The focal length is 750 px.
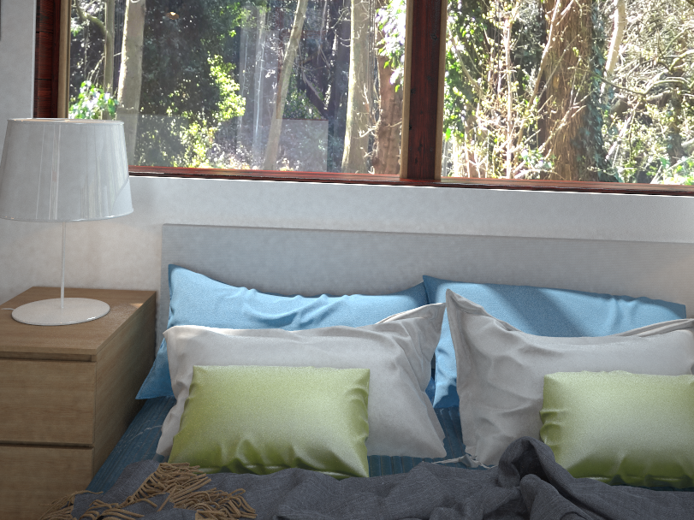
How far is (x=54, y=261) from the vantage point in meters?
2.64

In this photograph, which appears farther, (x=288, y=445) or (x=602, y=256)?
(x=602, y=256)

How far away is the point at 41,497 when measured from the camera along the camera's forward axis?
83.7 inches

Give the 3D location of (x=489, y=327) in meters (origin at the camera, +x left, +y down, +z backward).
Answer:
(-0.40, 0.18, -2.15)

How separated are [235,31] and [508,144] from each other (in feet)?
3.53

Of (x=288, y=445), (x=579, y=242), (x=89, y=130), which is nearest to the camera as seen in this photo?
(x=288, y=445)

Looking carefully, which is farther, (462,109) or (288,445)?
(462,109)

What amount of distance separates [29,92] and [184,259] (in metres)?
0.79

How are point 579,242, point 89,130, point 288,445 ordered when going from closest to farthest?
point 288,445
point 89,130
point 579,242

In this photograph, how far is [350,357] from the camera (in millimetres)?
2096

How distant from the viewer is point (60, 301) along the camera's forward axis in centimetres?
242

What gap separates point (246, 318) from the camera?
234 cm

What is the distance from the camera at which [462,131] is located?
268 cm

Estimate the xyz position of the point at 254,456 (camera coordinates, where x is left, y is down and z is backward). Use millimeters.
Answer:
(212, 441, -1832)

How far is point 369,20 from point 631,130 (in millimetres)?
1035

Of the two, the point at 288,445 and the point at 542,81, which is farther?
the point at 542,81

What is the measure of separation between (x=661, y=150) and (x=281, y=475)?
6.03 feet

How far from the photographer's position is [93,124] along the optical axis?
212 cm

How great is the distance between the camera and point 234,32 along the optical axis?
261 centimetres

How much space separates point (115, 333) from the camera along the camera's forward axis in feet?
7.25

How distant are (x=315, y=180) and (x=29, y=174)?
932mm

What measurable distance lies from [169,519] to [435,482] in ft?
1.67

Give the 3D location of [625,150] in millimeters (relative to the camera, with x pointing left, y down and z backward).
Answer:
(-1014, -393, -2686)
